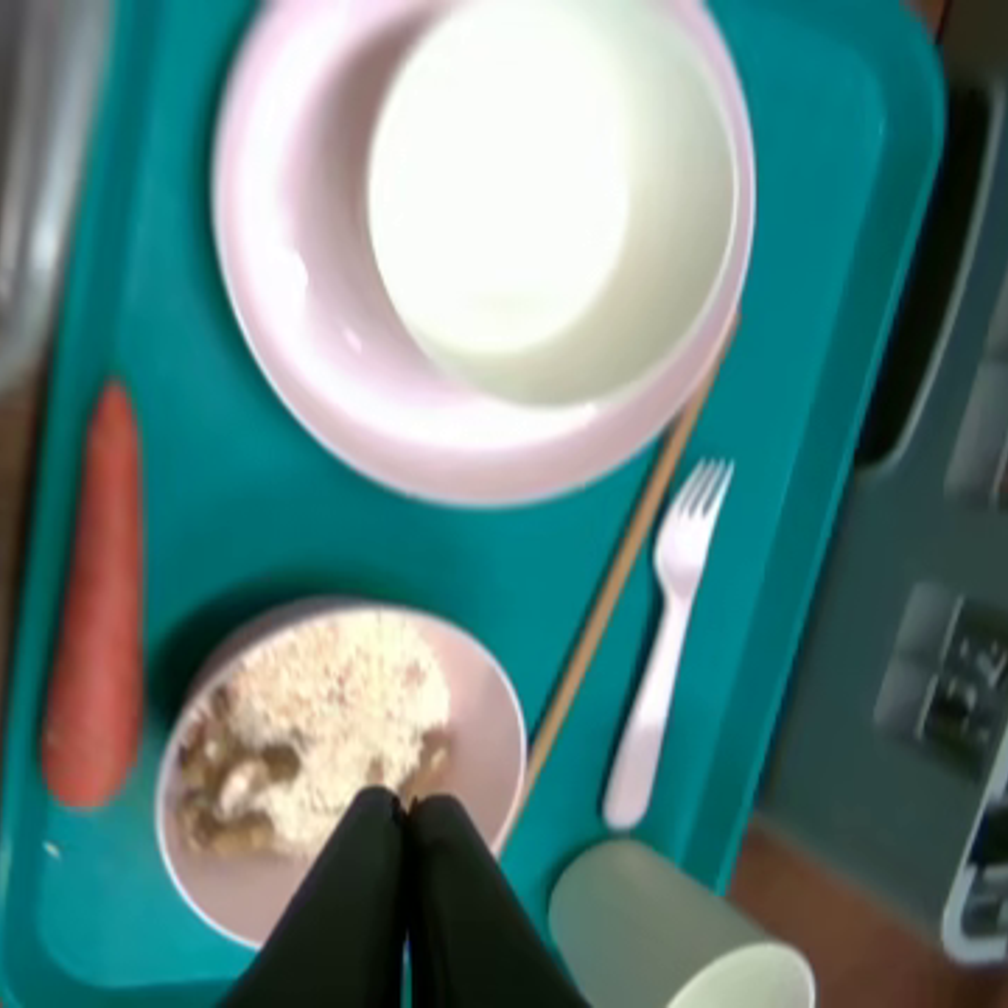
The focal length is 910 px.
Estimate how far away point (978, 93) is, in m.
0.335
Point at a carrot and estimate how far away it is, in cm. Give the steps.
Position in the image: (91, 701)
Edges: (81, 808), (131, 411)
Size in pixels = sqrt((131 - 81)^2 + (808 - 411)^2) = 400 px
Real size: about 12.2 cm
Distance from the camera = focal length * real size / size in pixels = 910 * 12.2 / 400 = 27.8 cm
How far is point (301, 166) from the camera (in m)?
0.269
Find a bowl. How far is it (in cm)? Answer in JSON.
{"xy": [233, 891], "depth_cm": 29.1}
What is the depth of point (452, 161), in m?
0.288
